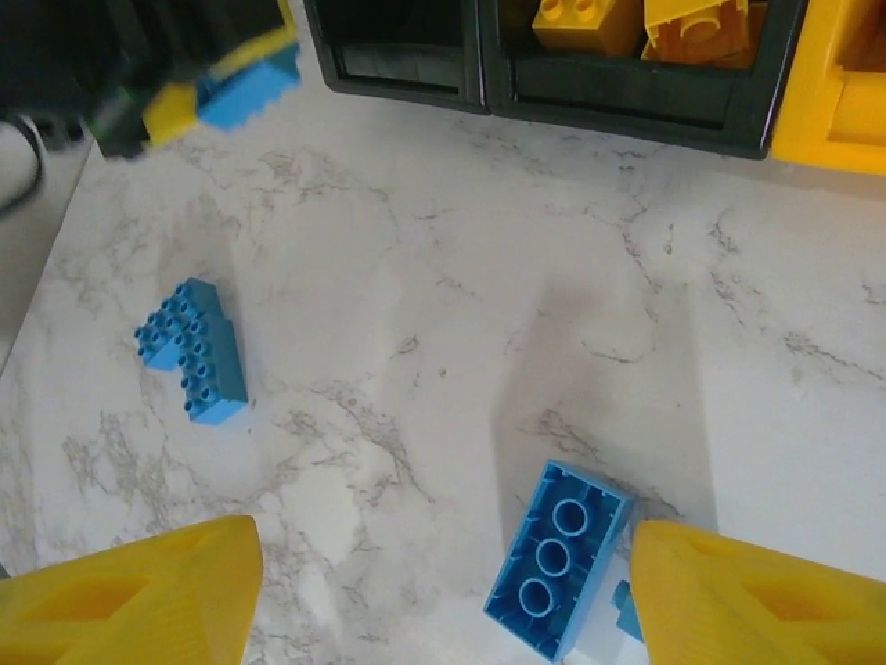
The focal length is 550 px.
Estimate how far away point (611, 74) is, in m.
0.208
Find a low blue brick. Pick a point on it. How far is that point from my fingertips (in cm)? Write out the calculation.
Where the fingertips would meet: pixel (446, 547), depth ≈ 9.3 cm
Low blue brick: pixel (195, 297), depth ≈ 35.7 cm
Ahead = object depth − fingertip depth = 35.7 − 9.3 = 26.4 cm
Right of the fingertips ≈ -16.3 cm
Down from the fingertips ≈ -6.2 cm
Distance = √(ahead² + right² + down²) = √(26.4² + (-16.3)² + (-6.2)²) = 31.6 cm
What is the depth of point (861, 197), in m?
0.193
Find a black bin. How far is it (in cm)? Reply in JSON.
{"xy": [398, 49], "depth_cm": 27.4}
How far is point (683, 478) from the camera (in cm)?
20.2
